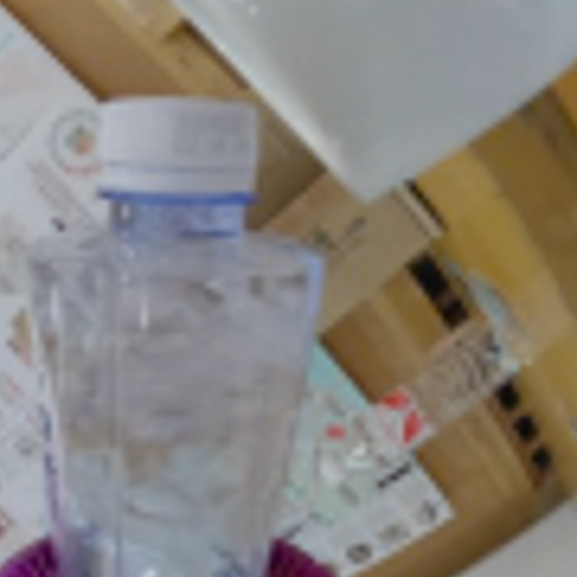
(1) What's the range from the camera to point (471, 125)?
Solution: 9.1 cm
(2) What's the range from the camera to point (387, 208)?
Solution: 49.8 cm
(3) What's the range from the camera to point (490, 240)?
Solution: 29.1 cm
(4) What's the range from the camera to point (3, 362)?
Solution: 76.2 cm
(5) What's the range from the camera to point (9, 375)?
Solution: 76.9 cm
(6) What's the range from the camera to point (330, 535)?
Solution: 84.6 cm
